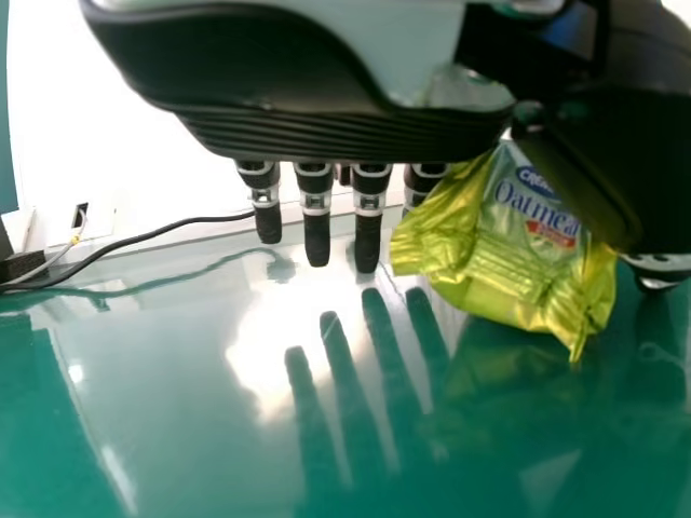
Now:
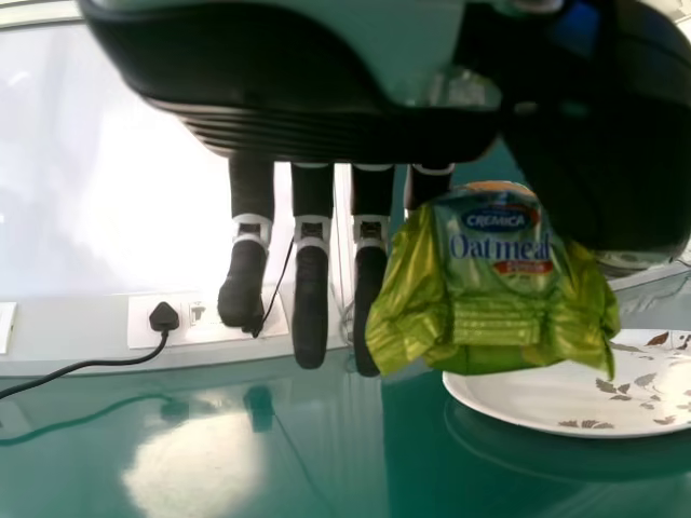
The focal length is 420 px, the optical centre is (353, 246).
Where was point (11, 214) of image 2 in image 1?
[101, 108]
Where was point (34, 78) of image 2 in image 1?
out of view
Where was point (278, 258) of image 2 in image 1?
hidden
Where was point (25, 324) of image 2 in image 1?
[126, 204]
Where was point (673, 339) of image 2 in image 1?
out of view
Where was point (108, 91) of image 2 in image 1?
out of view
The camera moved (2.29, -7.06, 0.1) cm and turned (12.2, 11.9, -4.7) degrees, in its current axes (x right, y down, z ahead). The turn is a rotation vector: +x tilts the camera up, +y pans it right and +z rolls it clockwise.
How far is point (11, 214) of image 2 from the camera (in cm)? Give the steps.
Match in image 1: (101, 108)
Lens distortion: too large to triangulate
Estimated depth ~ 40.5 cm
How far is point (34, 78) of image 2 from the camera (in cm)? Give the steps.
Match in image 1: out of view, so can't triangulate
Estimated depth ~ 44.2 cm
